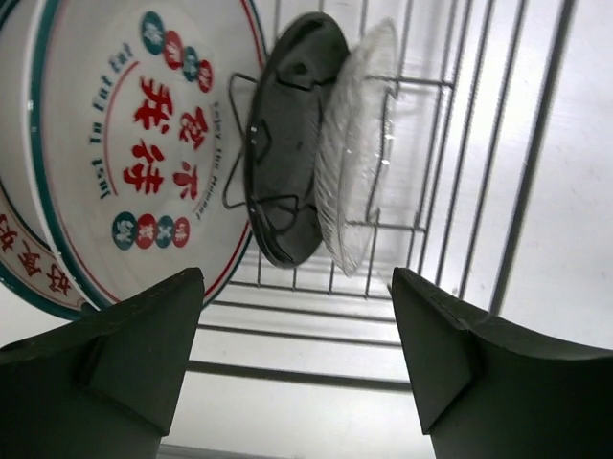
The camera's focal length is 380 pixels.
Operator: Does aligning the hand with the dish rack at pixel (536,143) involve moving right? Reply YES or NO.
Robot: YES
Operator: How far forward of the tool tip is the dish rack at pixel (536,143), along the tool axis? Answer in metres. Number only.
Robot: 0.161
